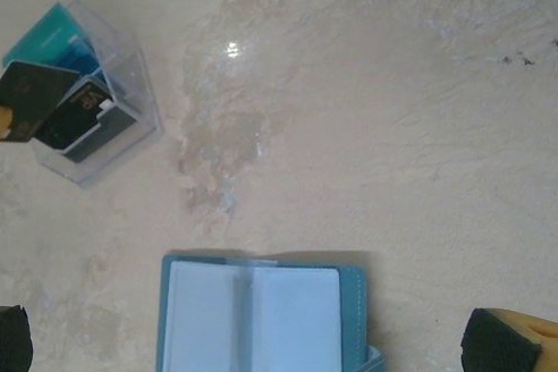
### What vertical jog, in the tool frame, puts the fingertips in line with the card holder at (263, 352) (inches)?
6.1 inches down

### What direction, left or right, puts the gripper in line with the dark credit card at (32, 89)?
left

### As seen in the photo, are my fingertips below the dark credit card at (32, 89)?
yes

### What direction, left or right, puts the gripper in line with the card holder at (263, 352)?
right

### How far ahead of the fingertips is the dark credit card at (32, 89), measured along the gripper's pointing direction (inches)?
9.4 inches

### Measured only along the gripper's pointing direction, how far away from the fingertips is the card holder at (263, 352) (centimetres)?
12.8 centimetres

